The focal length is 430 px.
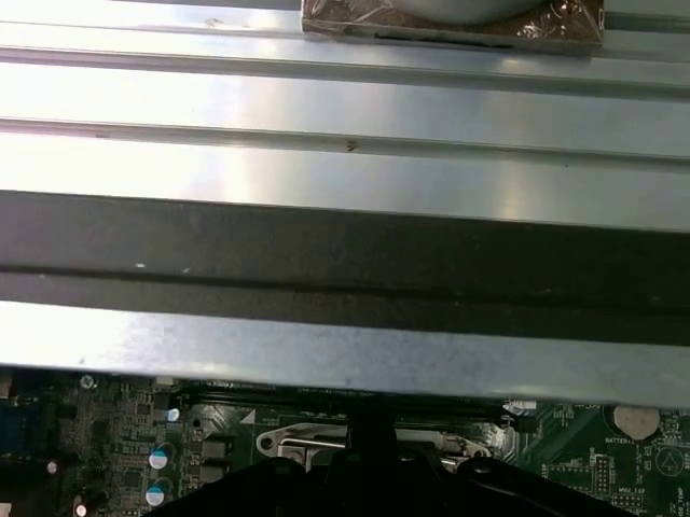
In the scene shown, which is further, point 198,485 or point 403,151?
point 403,151

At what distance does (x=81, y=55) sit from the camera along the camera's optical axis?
0.229 m

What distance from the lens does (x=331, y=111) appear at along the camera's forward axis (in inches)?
8.97

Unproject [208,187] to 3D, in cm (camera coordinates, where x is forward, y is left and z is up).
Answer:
(22.4, 7.0, 4.0)

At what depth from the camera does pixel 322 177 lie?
0.742 ft

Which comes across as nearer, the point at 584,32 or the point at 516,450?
the point at 516,450

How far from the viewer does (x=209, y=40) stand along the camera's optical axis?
230 millimetres

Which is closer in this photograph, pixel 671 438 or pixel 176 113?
pixel 671 438

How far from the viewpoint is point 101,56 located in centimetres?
22.9

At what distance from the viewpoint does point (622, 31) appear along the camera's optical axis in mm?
233

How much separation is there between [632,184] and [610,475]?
0.145 meters

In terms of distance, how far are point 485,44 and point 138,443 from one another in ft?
0.860

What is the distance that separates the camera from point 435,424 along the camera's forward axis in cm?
18.8

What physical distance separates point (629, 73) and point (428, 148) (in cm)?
11.7

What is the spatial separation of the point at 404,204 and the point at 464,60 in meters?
0.085

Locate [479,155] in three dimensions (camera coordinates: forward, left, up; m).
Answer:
(0.228, -0.073, 0.058)

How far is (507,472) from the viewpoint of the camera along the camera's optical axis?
0.340 feet

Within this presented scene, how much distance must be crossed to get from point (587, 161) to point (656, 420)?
13.1 cm

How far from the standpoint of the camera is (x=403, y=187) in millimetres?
226

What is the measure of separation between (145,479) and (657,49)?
1.111 feet

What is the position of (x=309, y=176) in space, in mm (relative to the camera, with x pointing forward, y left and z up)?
(226, 17, 46)
